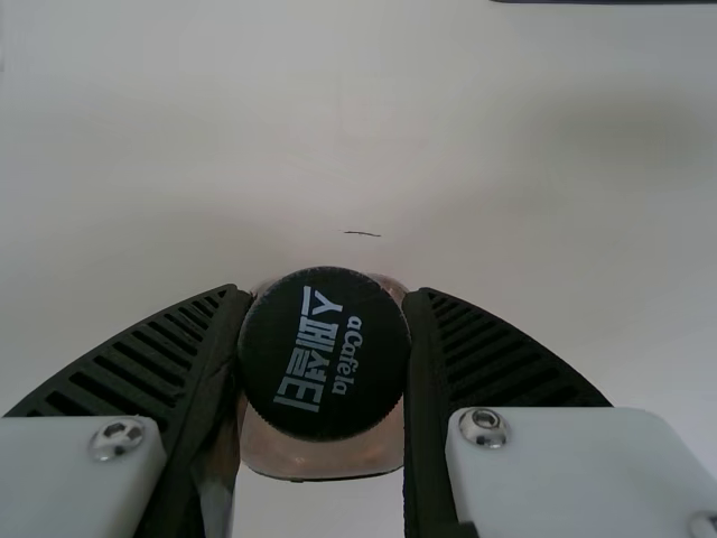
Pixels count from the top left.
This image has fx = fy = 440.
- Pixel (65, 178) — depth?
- 276 mm
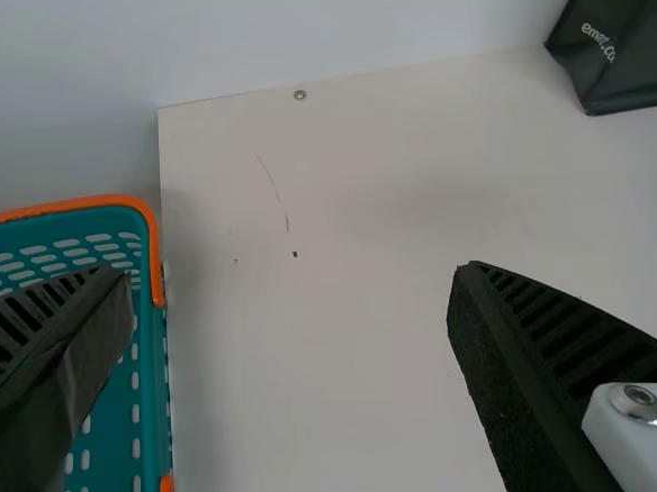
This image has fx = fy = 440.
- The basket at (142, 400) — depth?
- 306 mm
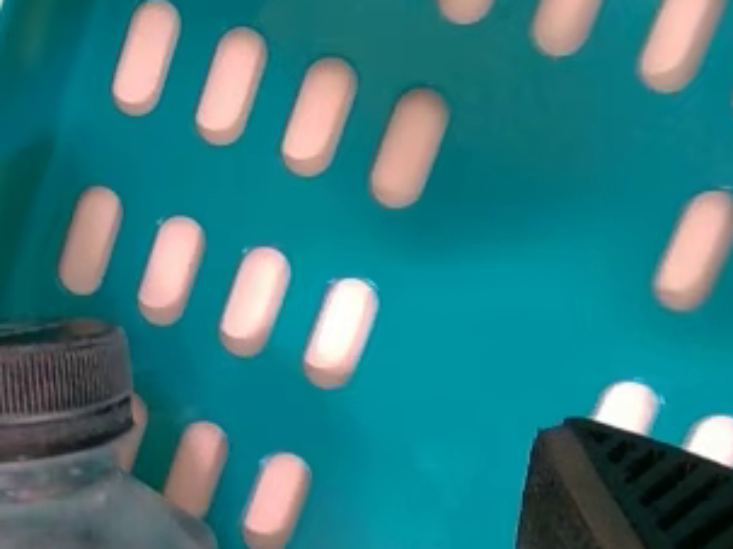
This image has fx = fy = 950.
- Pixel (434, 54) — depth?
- 180 mm
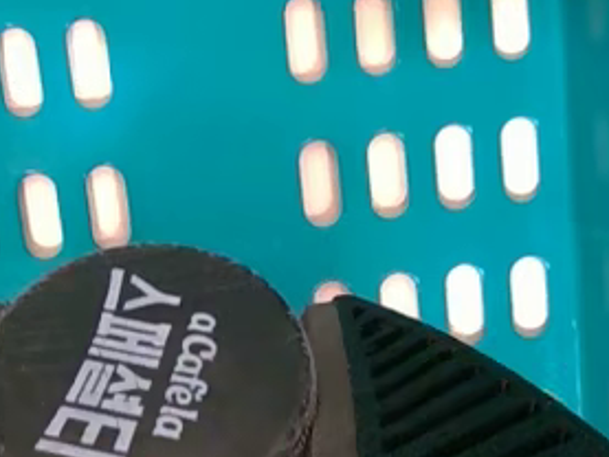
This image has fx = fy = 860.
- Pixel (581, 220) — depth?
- 234 mm
